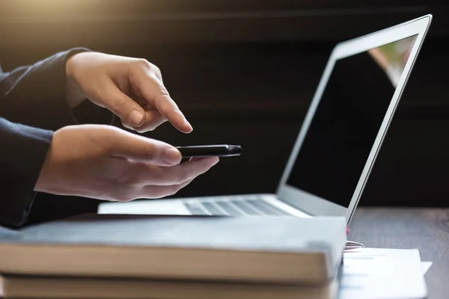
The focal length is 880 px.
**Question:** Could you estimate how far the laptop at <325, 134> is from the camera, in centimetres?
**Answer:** Approximately 99.7 centimetres.

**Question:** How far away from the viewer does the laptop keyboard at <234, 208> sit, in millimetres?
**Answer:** Roughly 971 millimetres from the viewpoint.

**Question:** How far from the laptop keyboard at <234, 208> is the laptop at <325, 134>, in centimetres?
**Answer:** About 13.5 centimetres, straight-line.

